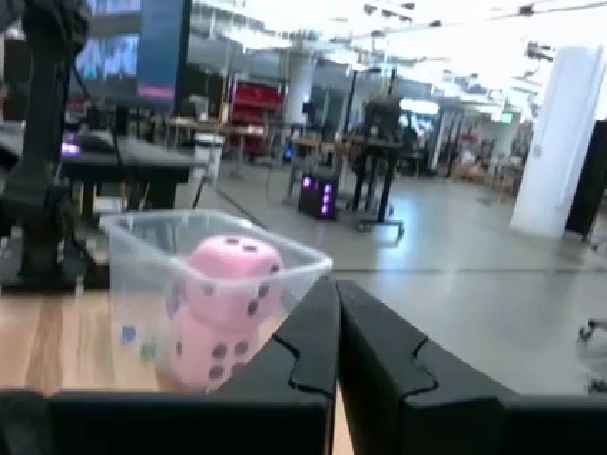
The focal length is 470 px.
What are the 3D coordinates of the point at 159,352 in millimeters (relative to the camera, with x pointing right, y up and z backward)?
(-166, -145, -534)

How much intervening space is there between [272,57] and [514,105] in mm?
3309

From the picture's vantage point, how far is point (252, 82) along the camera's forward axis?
597.7 centimetres

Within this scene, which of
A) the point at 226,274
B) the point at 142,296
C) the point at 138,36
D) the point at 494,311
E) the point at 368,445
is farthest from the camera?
the point at 494,311

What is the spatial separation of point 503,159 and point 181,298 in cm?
670.5

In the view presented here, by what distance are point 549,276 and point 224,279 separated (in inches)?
183.44

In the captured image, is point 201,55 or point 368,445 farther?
point 201,55

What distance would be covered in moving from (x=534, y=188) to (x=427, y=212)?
1338 millimetres

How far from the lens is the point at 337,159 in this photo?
5.267m

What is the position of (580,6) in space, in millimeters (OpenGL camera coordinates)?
(3248, 2594, -5434)

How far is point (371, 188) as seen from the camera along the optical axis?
17.612ft

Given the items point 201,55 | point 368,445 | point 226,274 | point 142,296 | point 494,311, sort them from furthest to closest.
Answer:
point 201,55 → point 494,311 → point 142,296 → point 226,274 → point 368,445

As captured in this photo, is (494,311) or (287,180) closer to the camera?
(494,311)

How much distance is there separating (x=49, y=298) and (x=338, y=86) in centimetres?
588.0

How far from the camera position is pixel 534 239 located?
5.974 metres

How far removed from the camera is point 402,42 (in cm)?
603.8

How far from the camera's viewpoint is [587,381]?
8.358 ft

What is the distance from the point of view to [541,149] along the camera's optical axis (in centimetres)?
575.1

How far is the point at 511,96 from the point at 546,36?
81.7 centimetres

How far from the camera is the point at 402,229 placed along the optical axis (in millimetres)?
5232

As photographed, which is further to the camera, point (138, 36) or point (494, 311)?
point (494, 311)

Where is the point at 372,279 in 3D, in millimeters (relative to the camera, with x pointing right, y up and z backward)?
(525, -395, -3548)

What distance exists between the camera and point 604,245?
244.06 inches
